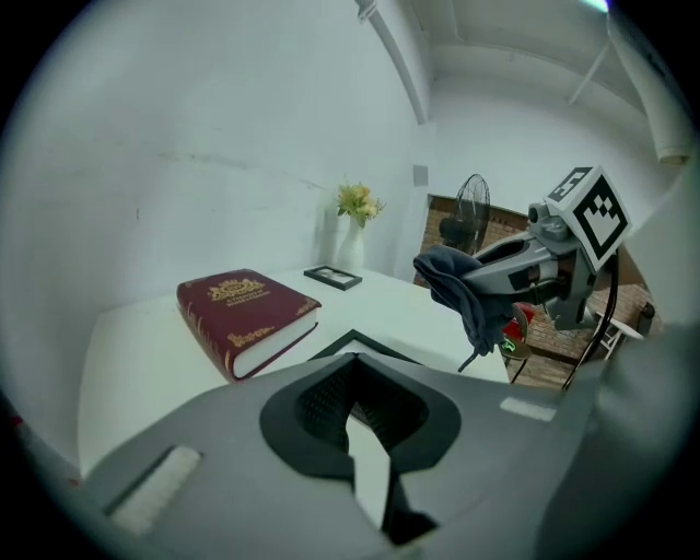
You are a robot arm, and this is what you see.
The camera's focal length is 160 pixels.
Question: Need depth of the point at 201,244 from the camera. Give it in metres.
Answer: 0.284 metres

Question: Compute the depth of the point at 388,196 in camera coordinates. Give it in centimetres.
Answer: 106.8 centimetres

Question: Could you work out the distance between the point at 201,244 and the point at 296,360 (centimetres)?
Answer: 32.5 centimetres

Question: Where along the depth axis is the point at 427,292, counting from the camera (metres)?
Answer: 0.538 metres

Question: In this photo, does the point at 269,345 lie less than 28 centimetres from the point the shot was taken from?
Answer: yep

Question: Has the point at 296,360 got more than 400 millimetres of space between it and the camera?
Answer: nope

